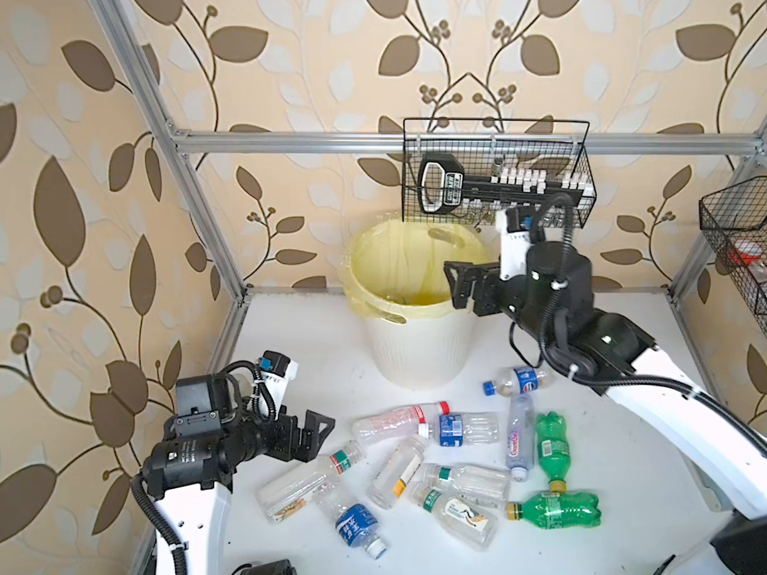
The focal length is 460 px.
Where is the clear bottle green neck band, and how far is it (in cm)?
(483, 487), 87.7 cm
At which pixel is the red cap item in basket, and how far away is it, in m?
(747, 251), 0.817 m
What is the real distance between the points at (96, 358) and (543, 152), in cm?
89.3
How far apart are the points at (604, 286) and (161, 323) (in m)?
1.054
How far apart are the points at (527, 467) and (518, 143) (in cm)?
63.4
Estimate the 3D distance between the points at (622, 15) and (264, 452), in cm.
89.9
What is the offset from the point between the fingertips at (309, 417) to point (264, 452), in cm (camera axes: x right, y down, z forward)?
-3.1, 2.8, -11.2
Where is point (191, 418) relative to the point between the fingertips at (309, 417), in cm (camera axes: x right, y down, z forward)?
-8.5, -3.3, -20.2
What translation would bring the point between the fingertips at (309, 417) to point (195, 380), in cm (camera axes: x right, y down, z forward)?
-8.1, -7.8, -19.9
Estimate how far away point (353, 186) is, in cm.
102.5
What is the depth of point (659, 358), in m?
0.490
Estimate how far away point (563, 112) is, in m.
0.896
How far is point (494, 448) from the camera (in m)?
0.926
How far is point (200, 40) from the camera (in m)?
0.808
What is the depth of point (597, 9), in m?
0.767
